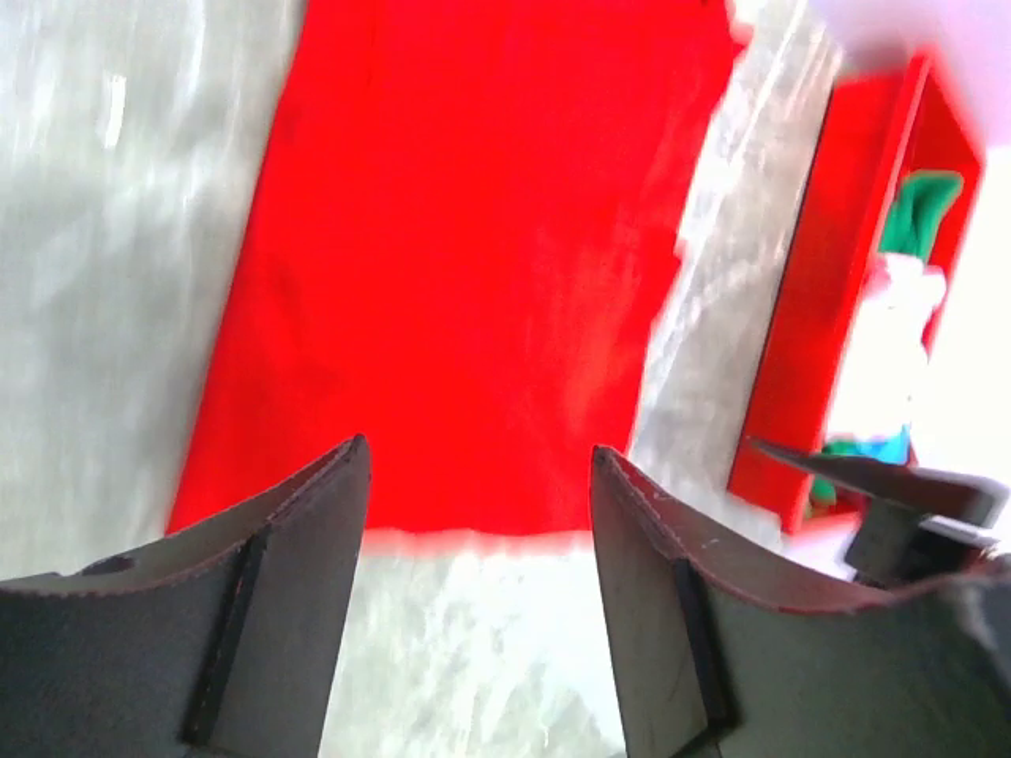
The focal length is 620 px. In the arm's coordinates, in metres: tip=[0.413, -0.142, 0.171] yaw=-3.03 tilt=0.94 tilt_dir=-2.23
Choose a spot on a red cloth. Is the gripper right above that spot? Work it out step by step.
Red cloth: at (454, 275)
Where the gripper would land: (236, 354)
Error right in the picture: about 0.111 m
Error up in the picture: about 0.027 m
Picture right, in the arm's axes = (cos(yaw), sin(yaw)) = (cos(-3.03), sin(-3.03)) = (-0.994, -0.111)
Picture up, in the arm's axes = (-sin(yaw), cos(yaw)) = (0.111, -0.994)
Move = error right * picture right + error up * picture up = 0.111 * (-0.994, -0.111) + 0.027 * (0.111, -0.994) = (-0.107, -0.039) m
New position = tip + move = (0.413, -0.142) + (-0.107, -0.039) = (0.306, -0.181) m
Length of the move = sqrt((-0.107)^2 + (-0.039)^2) = 0.114 m
Lined up (within 0.02 m)? 0.114 >= 0.02, so no
